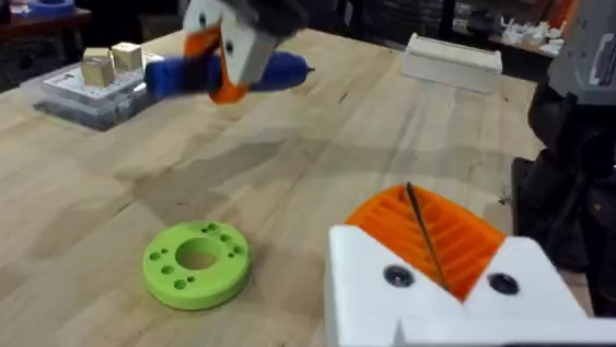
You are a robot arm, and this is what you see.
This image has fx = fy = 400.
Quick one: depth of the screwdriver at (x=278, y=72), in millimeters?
Around 414 millimeters.
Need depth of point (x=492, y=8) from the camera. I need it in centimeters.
Around 180.7 centimeters.
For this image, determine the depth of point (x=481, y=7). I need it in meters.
It's 1.782 meters away.
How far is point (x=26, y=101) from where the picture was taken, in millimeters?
Estimated at 551 millimeters.
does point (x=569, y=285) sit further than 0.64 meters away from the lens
nope
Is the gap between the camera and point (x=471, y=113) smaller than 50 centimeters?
nope
